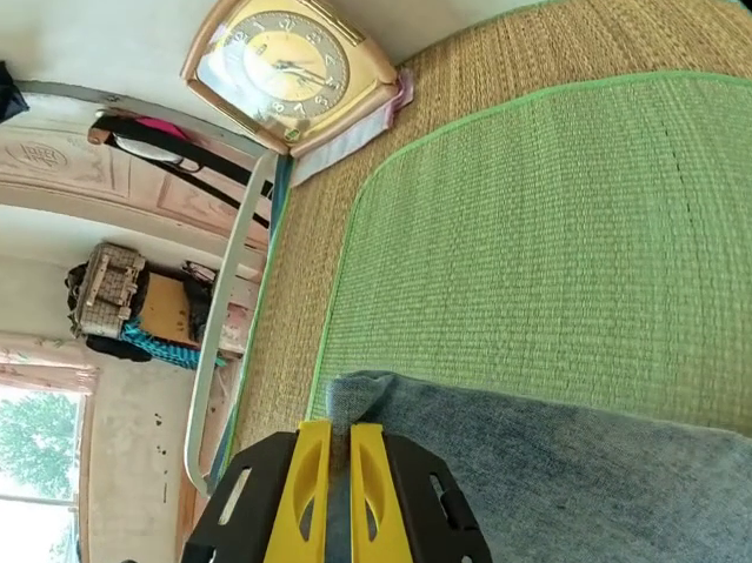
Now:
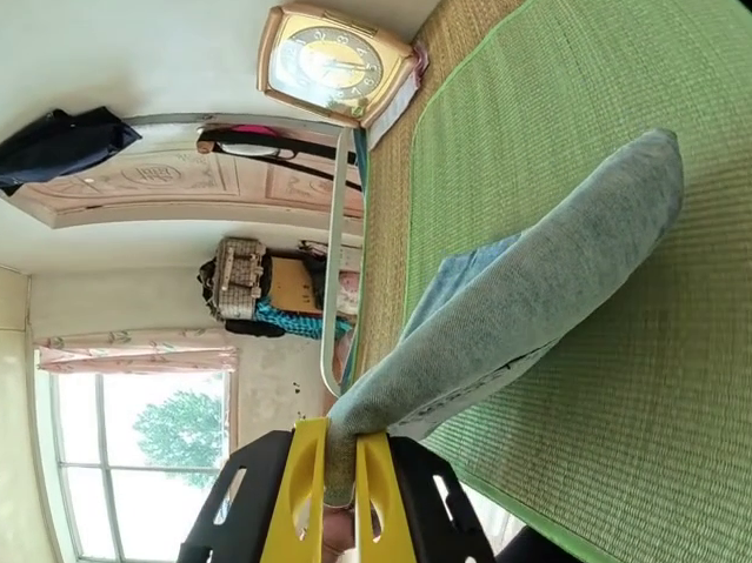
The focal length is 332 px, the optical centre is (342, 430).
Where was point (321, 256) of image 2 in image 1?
[206, 282]
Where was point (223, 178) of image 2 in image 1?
[113, 175]
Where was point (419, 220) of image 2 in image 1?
[345, 314]
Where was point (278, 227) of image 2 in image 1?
[163, 242]
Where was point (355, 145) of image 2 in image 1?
[276, 174]
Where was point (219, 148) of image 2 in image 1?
[114, 141]
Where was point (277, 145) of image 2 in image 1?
[181, 152]
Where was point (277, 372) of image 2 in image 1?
[138, 400]
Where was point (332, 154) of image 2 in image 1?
[244, 178]
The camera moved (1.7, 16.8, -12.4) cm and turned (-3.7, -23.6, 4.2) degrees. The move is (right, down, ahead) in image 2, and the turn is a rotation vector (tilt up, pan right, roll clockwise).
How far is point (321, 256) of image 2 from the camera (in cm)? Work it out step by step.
In image 1: (206, 282)
Lens distortion: too large to triangulate
Depth by eye ≈ 174.3 cm
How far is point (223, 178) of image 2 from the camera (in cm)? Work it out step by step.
In image 1: (113, 175)
Lens distortion: too large to triangulate
Depth by eye ≈ 104.6 cm
